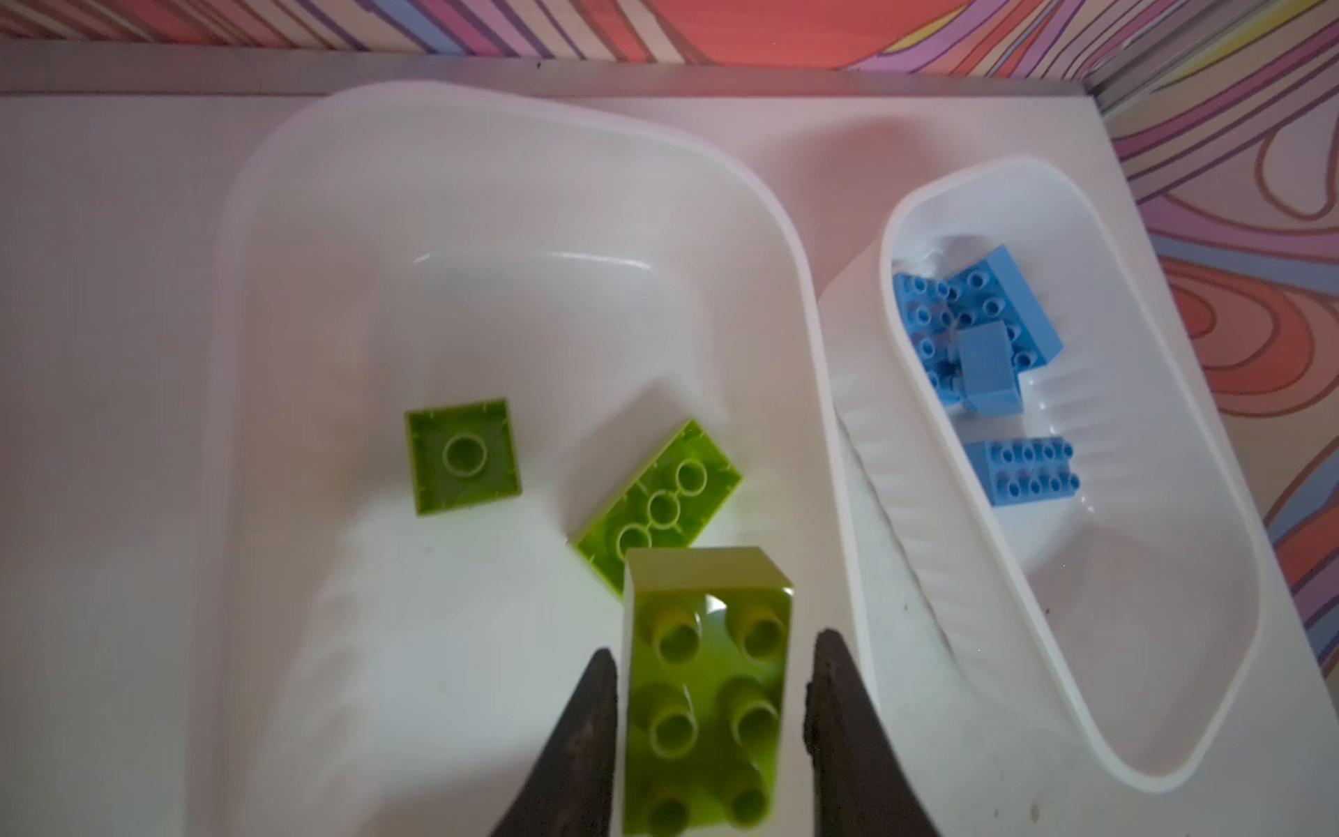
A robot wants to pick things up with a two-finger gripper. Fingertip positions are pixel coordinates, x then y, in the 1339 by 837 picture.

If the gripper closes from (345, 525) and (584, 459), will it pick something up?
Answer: No

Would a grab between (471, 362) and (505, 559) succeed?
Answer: Yes

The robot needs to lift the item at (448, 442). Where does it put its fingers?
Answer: [[454, 388], [471, 541]]

